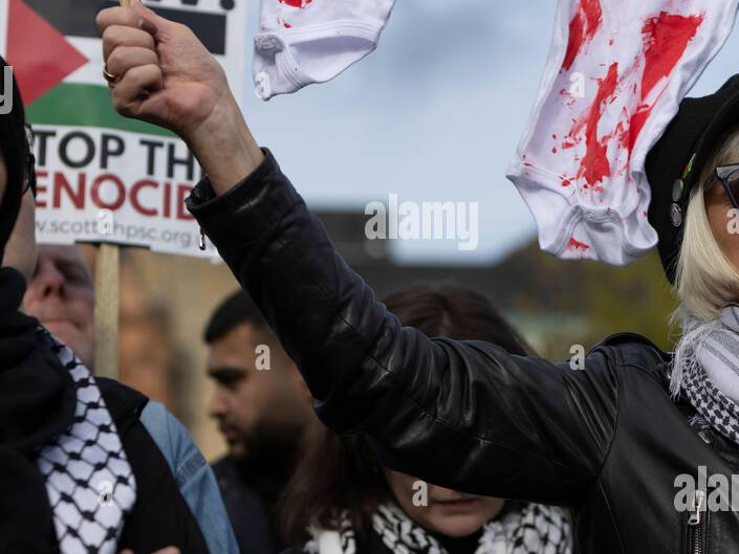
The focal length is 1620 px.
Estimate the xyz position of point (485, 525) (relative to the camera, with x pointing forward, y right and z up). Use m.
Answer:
(3.49, 0.25, -0.54)

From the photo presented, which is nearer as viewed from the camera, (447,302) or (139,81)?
(139,81)

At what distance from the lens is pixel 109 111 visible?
467cm

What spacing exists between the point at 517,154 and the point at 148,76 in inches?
44.1

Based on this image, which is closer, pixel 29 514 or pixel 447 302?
pixel 29 514

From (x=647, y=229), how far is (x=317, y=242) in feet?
3.01

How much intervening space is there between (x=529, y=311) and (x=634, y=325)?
11739 millimetres

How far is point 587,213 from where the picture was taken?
3.10 meters

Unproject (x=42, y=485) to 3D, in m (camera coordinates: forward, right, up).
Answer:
(2.42, -0.49, -0.31)

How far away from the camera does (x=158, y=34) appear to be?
2.34 metres

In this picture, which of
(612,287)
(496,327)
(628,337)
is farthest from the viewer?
(612,287)

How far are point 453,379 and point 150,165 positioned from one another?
93.3 inches

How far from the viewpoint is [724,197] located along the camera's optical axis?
9.20ft

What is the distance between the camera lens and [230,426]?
4.99 meters

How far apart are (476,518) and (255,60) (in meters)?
1.14

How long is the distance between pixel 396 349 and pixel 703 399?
550mm

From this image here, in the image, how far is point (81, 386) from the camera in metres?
2.66

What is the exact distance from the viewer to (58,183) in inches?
178

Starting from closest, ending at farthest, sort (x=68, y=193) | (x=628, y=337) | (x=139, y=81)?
(x=139, y=81), (x=628, y=337), (x=68, y=193)

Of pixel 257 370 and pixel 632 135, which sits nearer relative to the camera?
pixel 632 135

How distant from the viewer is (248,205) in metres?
2.30

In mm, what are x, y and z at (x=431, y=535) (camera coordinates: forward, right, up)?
(3425, 131, -548)

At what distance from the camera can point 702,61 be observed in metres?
3.23
